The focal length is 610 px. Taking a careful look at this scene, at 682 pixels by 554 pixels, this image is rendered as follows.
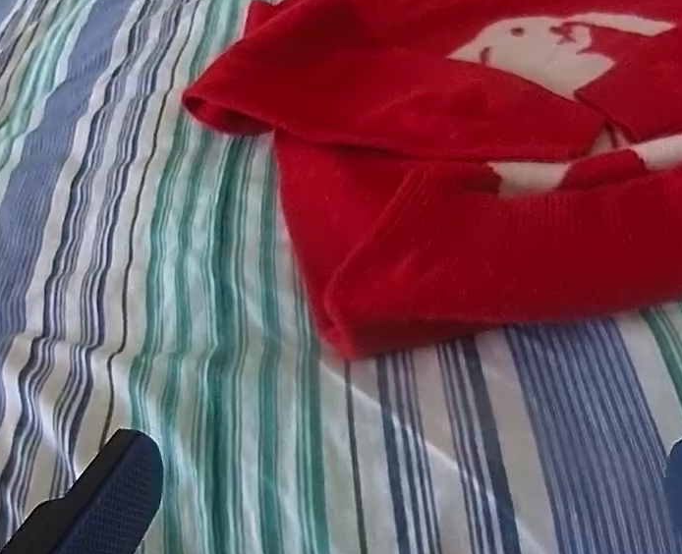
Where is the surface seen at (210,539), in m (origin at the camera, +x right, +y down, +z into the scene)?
(-0.059, 0.114, 0.242)

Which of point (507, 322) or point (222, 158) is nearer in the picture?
point (507, 322)

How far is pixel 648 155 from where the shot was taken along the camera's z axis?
11.35 inches

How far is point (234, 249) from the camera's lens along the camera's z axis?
31.4 centimetres

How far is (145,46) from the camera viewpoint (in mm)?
435

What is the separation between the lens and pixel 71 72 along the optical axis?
0.444 meters

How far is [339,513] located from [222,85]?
257mm

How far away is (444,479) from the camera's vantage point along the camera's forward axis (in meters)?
0.236

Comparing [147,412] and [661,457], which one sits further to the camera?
[147,412]

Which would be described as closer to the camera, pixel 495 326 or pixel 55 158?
pixel 495 326

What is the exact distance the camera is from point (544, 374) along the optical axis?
0.830ft

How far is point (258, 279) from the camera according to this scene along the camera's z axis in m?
0.302

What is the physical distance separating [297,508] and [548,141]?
22.4 cm

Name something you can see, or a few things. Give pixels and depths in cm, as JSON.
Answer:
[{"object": "white animal motif", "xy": [543, 174], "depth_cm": 29.5}]

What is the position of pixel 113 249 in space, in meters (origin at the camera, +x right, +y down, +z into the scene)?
(-0.129, -0.015, 0.326)

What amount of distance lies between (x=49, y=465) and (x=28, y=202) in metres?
0.185

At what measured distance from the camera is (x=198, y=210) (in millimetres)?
331

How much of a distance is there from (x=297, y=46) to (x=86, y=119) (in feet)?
0.528
